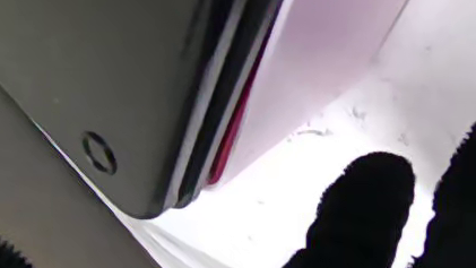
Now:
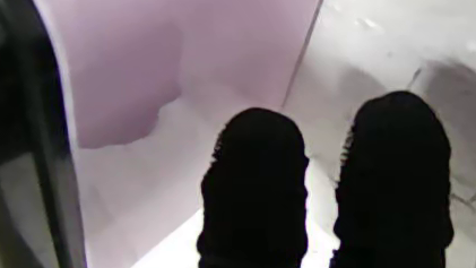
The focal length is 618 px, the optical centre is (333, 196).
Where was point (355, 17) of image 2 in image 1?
out of view
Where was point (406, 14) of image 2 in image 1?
out of view
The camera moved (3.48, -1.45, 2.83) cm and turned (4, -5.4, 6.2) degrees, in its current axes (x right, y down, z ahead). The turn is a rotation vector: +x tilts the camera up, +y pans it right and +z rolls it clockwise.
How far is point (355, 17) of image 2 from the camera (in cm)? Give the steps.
Match in image 1: out of view, so can't triangulate
Depth ≈ 12.2 cm
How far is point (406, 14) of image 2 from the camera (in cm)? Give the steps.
Match in image 1: out of view, so can't triangulate
Depth ≈ 11.3 cm
